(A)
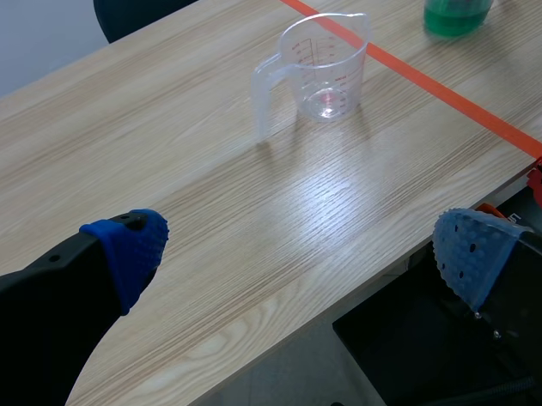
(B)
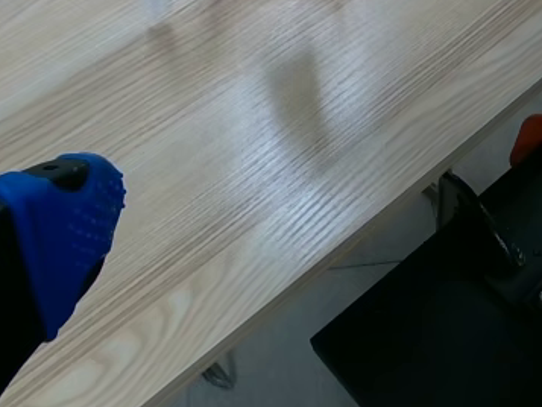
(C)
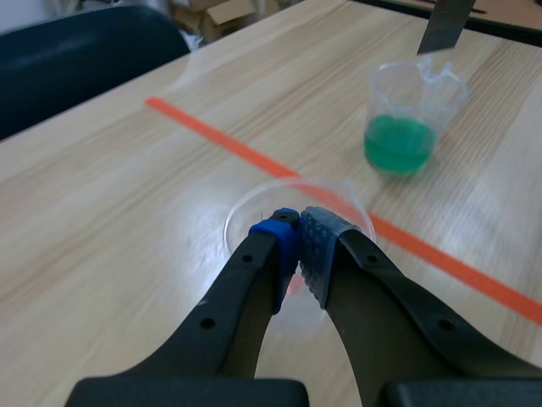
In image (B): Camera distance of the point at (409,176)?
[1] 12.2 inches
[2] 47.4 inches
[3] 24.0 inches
[1]

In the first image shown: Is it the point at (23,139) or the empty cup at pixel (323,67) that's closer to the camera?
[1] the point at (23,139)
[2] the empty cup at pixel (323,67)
[2]

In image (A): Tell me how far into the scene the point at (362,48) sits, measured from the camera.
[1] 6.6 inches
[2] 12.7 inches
[2]

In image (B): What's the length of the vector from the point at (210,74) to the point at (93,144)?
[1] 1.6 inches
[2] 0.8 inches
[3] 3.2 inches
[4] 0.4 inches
[3]

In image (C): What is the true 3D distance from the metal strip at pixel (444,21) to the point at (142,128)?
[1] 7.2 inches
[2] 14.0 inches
[2]

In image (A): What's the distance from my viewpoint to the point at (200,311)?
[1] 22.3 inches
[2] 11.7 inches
[2]

